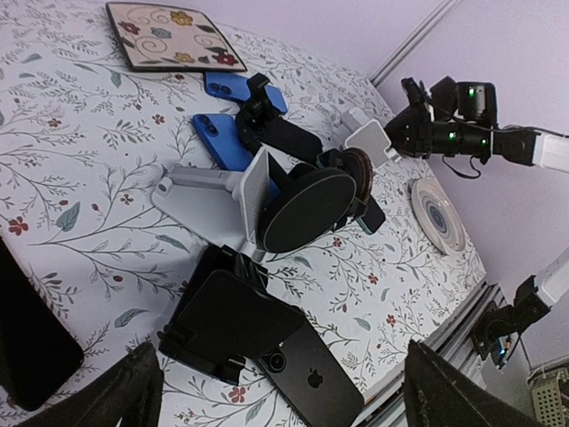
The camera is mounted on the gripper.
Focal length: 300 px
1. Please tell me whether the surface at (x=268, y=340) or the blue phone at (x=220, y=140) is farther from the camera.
The blue phone at (x=220, y=140).
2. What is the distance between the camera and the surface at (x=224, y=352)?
0.211 meters.
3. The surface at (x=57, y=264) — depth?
0.199 meters.
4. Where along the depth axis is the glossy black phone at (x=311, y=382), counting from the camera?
0.256 meters.
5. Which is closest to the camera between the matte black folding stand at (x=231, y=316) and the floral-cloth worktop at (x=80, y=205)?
The matte black folding stand.
